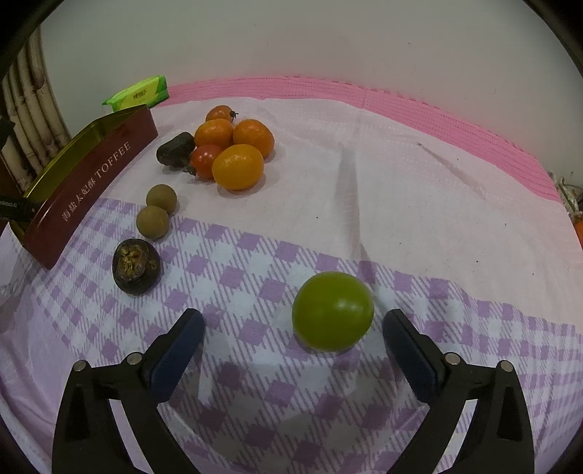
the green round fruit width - 3.5 cm
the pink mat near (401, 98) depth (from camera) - 31.2 cm
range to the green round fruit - 8.6 cm
